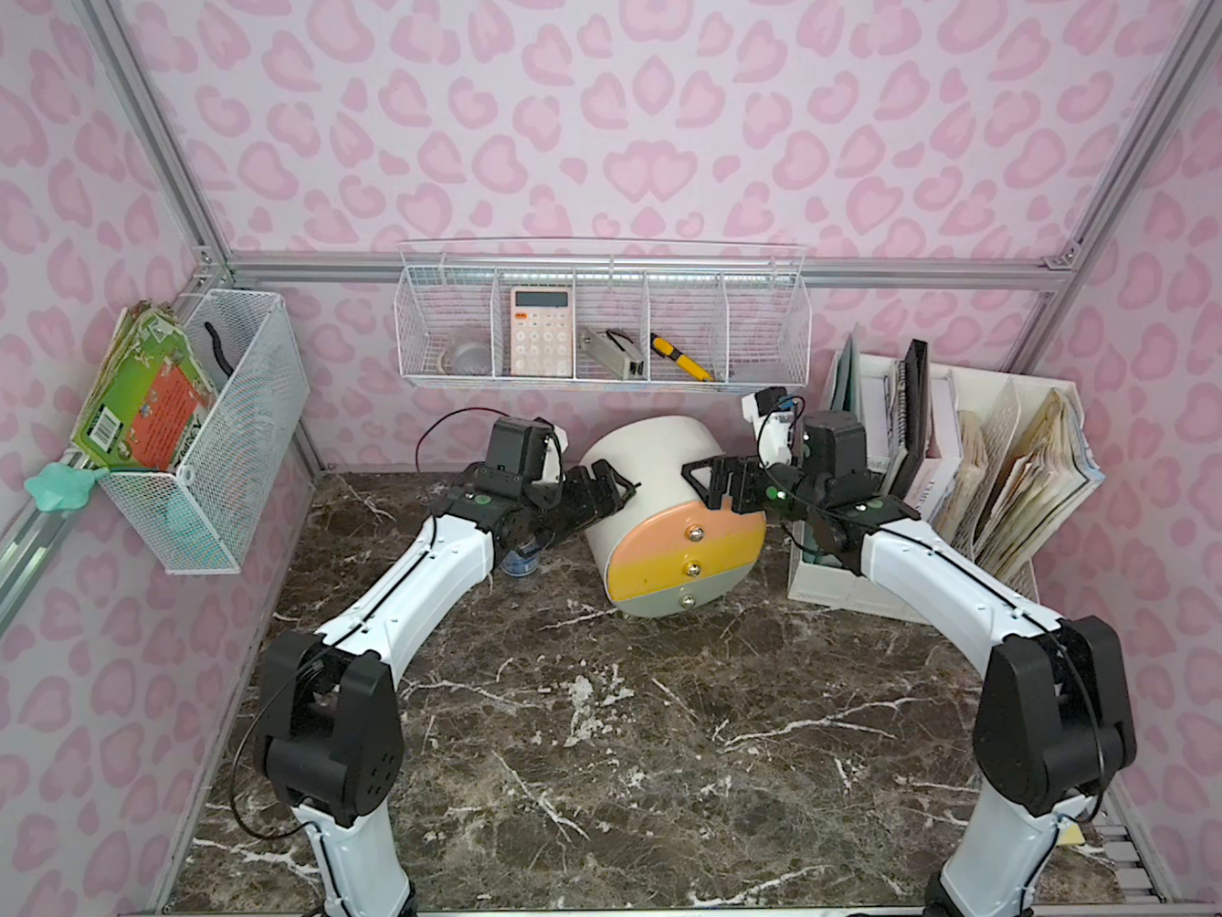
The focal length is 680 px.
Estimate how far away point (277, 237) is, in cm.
94.9
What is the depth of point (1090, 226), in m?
0.917
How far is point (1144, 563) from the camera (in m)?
0.882
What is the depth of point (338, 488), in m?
1.211
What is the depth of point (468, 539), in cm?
61.6
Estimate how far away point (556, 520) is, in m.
0.772
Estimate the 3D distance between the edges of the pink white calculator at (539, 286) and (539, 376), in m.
0.127
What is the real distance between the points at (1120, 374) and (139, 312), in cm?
120.1
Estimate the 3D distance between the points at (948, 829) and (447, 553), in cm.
69.5
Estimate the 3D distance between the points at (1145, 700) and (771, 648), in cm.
47.1
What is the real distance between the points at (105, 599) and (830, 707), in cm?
90.8
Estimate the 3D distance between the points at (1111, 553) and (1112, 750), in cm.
55.6
